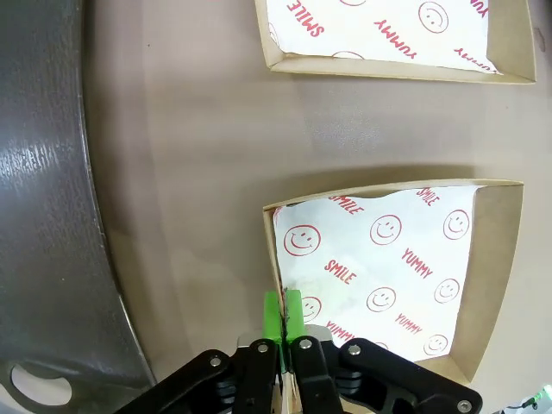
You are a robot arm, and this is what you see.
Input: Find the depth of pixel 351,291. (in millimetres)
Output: 166 mm
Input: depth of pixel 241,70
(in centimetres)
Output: 13.4 cm
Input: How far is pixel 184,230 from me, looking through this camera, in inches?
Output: 6.2 in
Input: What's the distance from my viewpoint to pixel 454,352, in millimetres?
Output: 180 mm
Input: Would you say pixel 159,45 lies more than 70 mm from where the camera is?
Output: Yes
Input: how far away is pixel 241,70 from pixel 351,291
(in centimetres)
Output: 12.8 cm
